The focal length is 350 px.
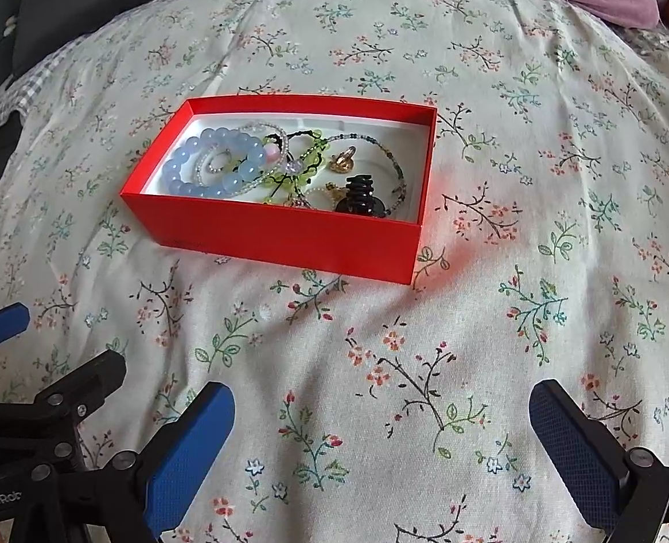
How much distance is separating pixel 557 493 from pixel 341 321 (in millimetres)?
150

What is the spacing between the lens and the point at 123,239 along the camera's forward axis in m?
0.236

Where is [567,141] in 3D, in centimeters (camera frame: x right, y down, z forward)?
(18.6, -11.0, 23.0)

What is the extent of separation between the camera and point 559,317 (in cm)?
17.2

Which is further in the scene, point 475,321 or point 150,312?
point 150,312

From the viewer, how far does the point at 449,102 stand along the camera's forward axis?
257 millimetres

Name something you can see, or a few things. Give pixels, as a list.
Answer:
- gold ring [344,159]
- pale blue bead bracelet [191,161]

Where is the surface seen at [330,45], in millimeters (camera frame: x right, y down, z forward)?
(-12, -227, 305)

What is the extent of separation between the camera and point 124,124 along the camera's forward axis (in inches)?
11.92

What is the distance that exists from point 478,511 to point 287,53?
398 millimetres

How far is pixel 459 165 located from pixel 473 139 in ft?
0.103

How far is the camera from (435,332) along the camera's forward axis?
0.583ft

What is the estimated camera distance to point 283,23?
0.321m

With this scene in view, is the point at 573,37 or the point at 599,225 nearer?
the point at 599,225

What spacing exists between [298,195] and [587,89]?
0.318m

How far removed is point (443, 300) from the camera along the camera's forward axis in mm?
183

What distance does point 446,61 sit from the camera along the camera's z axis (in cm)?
28.5
